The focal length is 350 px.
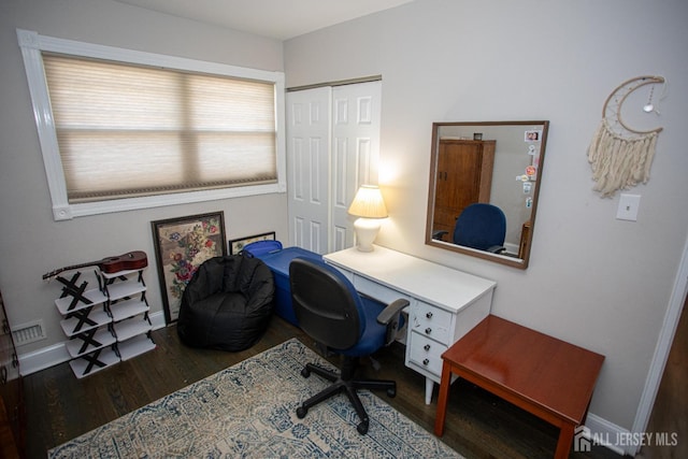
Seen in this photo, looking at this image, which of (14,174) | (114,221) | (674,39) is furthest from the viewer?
(114,221)

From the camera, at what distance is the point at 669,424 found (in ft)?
6.82

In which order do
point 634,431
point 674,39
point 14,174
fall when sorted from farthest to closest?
point 14,174 → point 634,431 → point 674,39

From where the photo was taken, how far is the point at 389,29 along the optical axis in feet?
7.95

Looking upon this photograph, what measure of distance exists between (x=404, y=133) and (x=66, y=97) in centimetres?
228

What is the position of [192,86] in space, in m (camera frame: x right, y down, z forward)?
(-1.22, -1.15, 2.79)

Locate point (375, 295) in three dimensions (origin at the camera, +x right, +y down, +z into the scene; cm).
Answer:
(21, 44, 229)

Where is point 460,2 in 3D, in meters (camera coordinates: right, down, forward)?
(0.69, -1.35, 2.05)

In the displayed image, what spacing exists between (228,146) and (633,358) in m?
3.17

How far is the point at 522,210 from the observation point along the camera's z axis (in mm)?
1993

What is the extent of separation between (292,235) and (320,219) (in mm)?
509

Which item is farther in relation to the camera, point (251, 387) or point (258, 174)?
point (258, 174)

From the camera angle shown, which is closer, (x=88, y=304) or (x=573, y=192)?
(x=573, y=192)

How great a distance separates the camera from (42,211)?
89.0 inches

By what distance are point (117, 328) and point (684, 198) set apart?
342 centimetres

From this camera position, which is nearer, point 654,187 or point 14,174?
point 654,187

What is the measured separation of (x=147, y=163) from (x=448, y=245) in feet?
7.65

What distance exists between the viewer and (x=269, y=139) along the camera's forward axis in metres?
3.36

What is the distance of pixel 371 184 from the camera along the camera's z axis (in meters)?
2.81

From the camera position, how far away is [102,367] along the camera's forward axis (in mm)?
2391

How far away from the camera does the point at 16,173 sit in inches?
84.0

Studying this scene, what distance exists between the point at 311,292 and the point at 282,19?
84.2 inches

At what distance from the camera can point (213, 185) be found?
3.05 m
